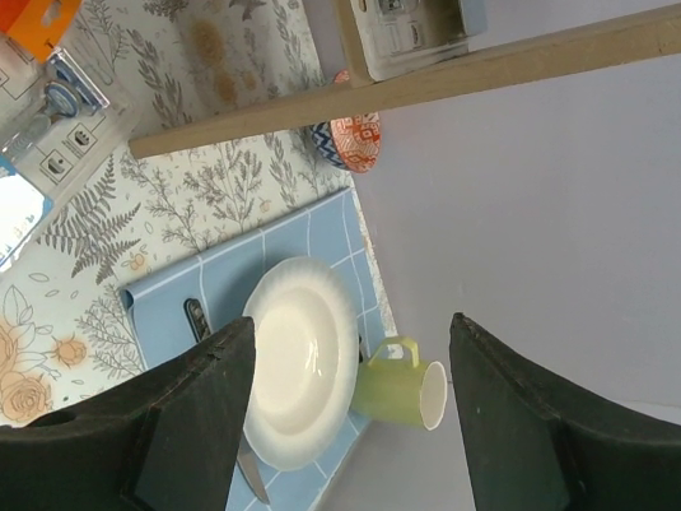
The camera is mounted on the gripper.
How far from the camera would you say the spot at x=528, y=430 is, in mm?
~79 millimeters
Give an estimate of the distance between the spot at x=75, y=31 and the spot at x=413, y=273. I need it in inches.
~19.8 inches
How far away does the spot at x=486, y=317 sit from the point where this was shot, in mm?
~701 millimeters
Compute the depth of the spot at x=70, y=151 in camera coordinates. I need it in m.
~0.350 meters
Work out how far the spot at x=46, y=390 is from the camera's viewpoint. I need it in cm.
~33.1 centimeters
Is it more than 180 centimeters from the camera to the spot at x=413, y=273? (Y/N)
N
